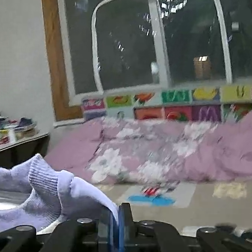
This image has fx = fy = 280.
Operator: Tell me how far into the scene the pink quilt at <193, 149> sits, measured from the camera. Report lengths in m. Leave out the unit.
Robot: 1.270
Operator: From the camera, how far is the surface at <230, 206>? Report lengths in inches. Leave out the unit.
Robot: 35.4
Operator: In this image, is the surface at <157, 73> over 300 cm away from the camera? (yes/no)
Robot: no
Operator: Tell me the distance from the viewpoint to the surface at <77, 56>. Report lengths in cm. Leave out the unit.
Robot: 178.6
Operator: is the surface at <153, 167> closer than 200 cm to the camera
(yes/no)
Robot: yes
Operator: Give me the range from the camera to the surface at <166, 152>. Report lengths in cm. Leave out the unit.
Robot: 131.2
